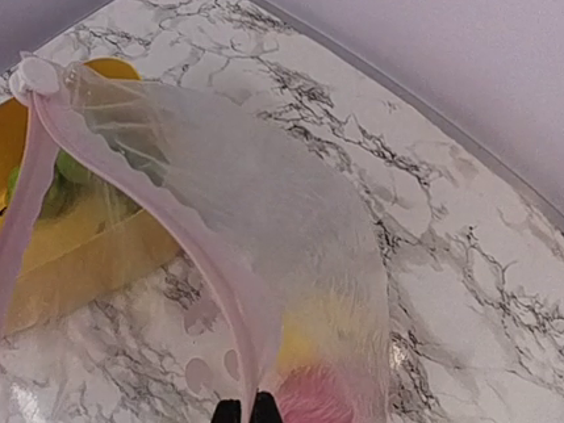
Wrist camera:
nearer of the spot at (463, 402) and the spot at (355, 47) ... spot at (463, 402)
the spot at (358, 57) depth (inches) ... 22
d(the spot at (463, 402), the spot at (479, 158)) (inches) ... 10
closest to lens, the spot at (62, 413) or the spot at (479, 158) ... spot at (62, 413)
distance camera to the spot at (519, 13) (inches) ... 13
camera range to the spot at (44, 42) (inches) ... 27
